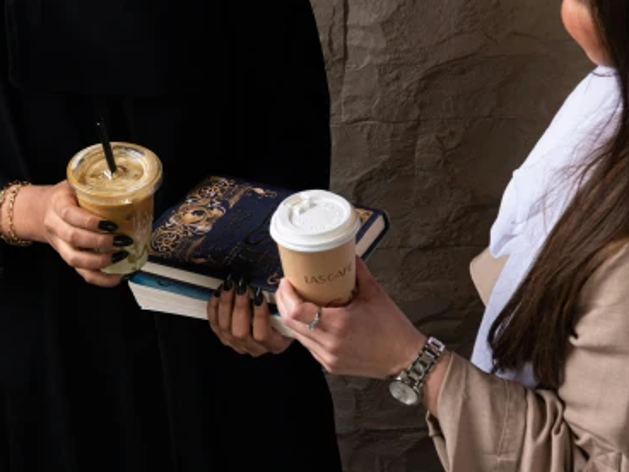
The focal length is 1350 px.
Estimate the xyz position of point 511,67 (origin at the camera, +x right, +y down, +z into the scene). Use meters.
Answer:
(0.32, -0.27, 2.19)

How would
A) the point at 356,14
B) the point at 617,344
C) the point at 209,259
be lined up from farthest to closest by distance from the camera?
1. the point at 356,14
2. the point at 209,259
3. the point at 617,344

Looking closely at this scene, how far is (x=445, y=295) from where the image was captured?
2.42 m

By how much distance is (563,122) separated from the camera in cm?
160

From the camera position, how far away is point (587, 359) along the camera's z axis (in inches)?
52.9

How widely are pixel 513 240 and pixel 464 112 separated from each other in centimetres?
64

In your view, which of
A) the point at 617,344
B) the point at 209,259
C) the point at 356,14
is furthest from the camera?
the point at 356,14

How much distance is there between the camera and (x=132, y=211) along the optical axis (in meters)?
1.43

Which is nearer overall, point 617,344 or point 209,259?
point 617,344

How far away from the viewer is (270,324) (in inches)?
61.0

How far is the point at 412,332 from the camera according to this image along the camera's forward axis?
144cm

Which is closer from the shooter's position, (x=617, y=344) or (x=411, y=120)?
(x=617, y=344)

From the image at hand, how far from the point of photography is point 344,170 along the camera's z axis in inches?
89.2

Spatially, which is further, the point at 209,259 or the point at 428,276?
the point at 428,276

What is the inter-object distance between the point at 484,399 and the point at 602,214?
0.75 ft

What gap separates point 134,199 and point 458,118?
952 mm

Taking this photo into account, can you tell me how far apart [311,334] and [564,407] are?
10.7 inches

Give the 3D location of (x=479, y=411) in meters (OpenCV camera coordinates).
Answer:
(0.17, 0.18, 1.39)

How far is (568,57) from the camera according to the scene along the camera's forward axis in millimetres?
2184

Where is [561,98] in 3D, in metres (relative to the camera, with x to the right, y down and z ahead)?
(0.40, -0.22, 2.23)

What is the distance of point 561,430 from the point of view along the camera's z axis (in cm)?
138

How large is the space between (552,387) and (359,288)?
0.23 meters

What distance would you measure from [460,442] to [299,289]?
0.23 m
